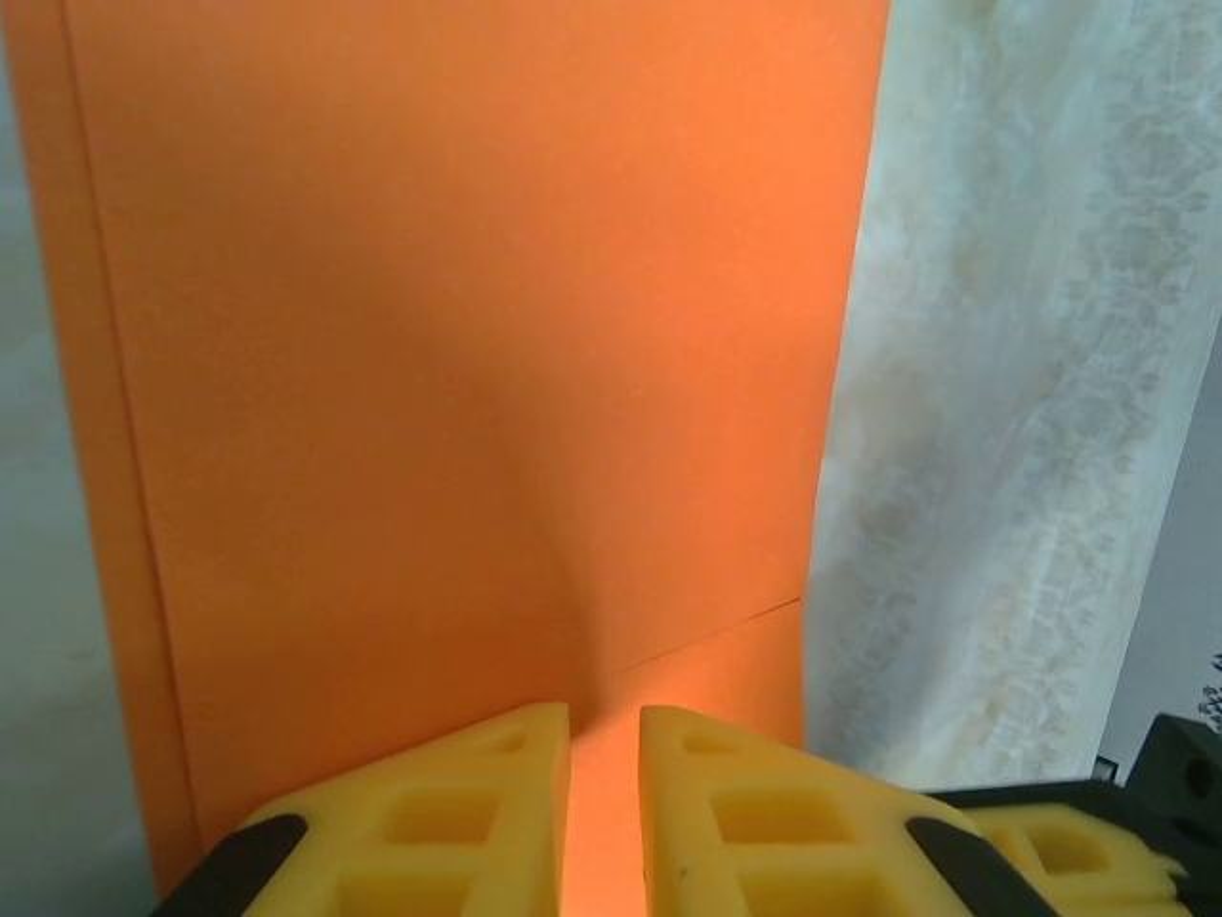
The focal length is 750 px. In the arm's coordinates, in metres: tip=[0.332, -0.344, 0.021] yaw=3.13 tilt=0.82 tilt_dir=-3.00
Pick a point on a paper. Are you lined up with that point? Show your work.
Paper: pixel (478, 346)
Spot straight below the gripper: (581, 724)
Error right in the image ≈ -0.012 m
Error up in the image ≈ 0.051 m
Image right, in the arm's axes = (cos(yaw), sin(yaw)) = (cos(3.13), sin(3.13)) = (-1.000, 0.012)
Image up, in the arm's axes = (-sin(yaw), cos(yaw)) = (-0.012, -1.000)
Move = error right × image right + error up × image up = -0.012 × (-1.000, 0.012) + 0.051 × (-0.012, -1.000) = (0.011, -0.051) m
New position = tip + move = (0.332, -0.344) + (0.011, -0.051) = (0.343, -0.395) m
Length of the move = √(0.011² + (-0.051)²) = 0.052 m
Lined up (within 0.02 m)? 0.052 ≥ 0.02, so no
